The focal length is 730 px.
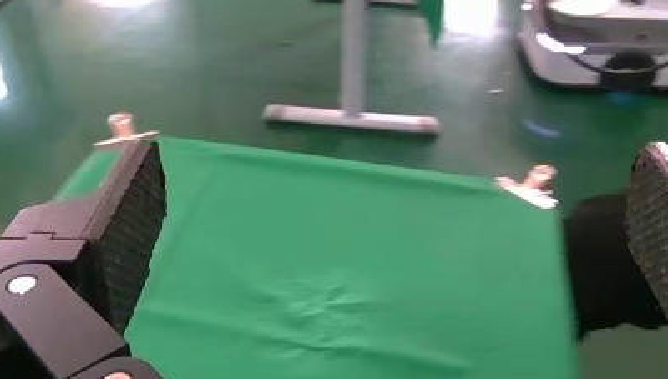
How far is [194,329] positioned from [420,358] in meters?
0.214

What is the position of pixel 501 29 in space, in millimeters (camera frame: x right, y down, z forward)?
(638, -611, 2707)

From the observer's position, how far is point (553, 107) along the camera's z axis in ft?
7.462

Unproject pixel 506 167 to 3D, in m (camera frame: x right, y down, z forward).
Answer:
(0.484, -0.063, 2.027)

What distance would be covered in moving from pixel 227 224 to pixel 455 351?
0.288 metres

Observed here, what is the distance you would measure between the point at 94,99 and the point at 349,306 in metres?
1.763

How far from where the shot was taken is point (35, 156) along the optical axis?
2027 mm

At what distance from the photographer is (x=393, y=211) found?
847 millimetres

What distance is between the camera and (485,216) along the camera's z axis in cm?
84.2

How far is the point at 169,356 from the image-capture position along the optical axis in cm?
68.2

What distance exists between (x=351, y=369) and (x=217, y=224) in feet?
0.792

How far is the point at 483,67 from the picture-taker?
2470 millimetres

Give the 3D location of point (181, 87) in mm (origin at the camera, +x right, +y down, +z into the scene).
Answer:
(-491, -330, 2334)

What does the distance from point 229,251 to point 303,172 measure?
15.9 cm

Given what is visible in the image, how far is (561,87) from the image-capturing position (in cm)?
237.4

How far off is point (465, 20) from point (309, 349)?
89.50 inches

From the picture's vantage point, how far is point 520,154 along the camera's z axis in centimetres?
207.6

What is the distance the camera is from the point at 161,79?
2.366 meters
